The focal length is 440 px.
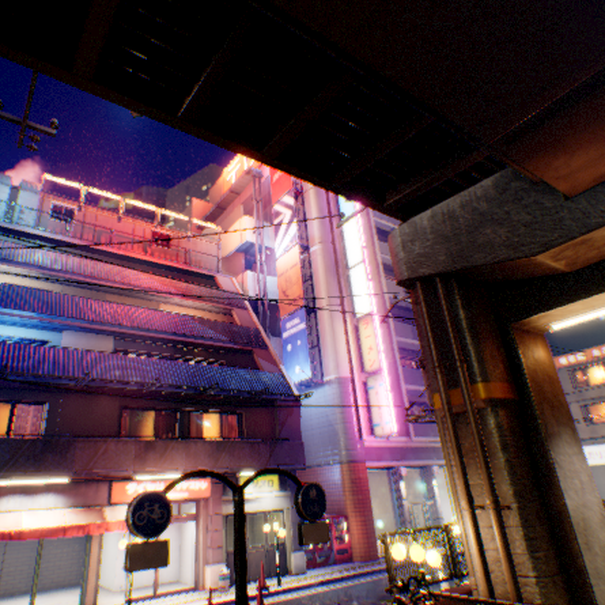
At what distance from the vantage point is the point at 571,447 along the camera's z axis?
31.8ft

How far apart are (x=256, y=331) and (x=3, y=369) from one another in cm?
1344

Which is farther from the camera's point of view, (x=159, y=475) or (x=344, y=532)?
(x=344, y=532)

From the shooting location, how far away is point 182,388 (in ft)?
59.2

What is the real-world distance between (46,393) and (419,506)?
3012cm

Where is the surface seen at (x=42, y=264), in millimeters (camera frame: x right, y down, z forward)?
(-12631, -1870, 20184)

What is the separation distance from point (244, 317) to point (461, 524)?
58.5 ft

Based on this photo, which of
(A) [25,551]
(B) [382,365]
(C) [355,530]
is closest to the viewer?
(A) [25,551]

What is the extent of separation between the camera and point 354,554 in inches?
866

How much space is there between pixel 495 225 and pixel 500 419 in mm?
3983

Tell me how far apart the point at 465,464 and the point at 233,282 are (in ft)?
71.1

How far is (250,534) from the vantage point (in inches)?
855

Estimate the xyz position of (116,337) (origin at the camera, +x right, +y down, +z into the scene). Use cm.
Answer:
(-884, 164, 1998)

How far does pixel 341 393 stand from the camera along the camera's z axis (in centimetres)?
2490

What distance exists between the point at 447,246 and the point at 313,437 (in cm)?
1834

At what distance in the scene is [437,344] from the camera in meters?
10.4

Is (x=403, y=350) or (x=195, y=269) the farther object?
(x=403, y=350)

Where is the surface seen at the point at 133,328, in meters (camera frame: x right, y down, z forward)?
(-7.88, 1.17, 19.72)

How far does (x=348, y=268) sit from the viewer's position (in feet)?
93.4

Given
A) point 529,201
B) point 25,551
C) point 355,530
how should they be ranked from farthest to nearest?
point 355,530 → point 25,551 → point 529,201

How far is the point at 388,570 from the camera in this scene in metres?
10.0

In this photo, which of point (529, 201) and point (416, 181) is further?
point (416, 181)

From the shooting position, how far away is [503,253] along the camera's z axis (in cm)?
897
